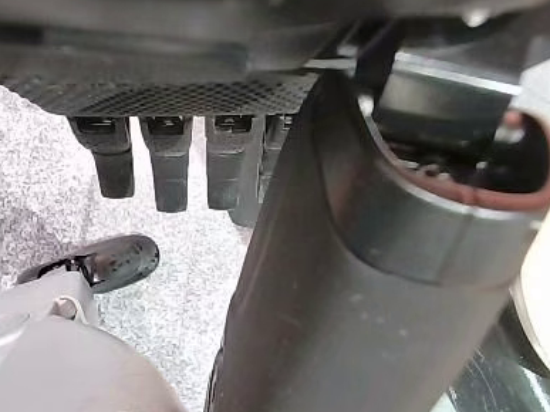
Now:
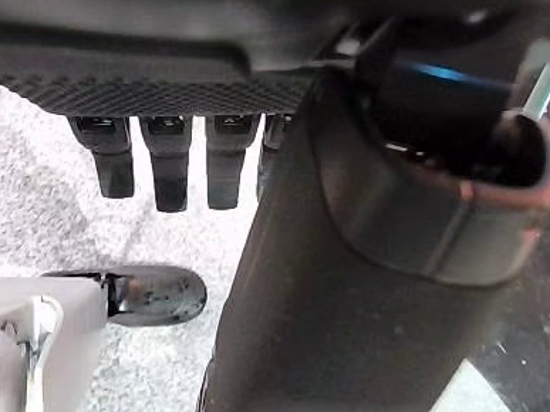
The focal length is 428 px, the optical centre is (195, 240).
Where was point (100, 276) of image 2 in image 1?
[69, 261]
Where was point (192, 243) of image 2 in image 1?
[136, 213]
